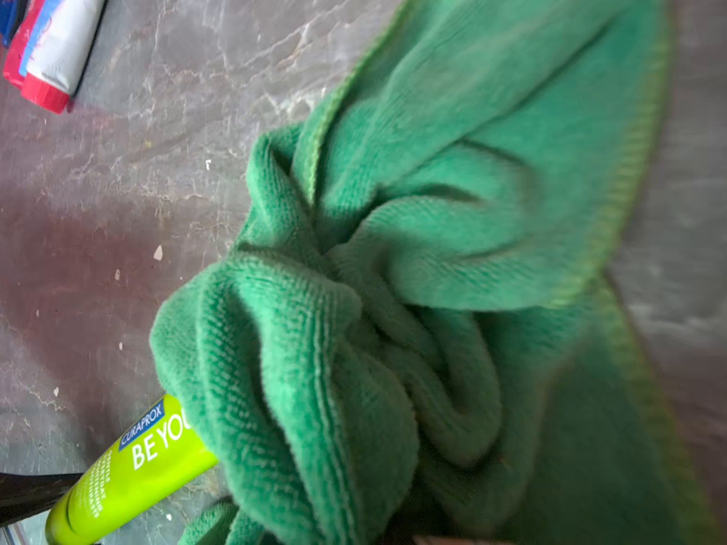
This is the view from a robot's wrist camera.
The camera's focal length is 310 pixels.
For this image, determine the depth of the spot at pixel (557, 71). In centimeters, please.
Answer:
Approximately 7.7 cm
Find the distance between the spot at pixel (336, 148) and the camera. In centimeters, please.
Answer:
Approximately 9.4 cm
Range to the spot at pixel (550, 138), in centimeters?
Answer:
Approximately 7.7 cm
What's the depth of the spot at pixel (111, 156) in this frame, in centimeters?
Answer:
Approximately 21.3 cm
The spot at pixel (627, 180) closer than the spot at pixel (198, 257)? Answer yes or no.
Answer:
Yes
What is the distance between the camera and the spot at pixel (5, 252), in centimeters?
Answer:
Approximately 31.6 cm
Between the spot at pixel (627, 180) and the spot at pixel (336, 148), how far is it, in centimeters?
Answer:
Approximately 7.4 cm
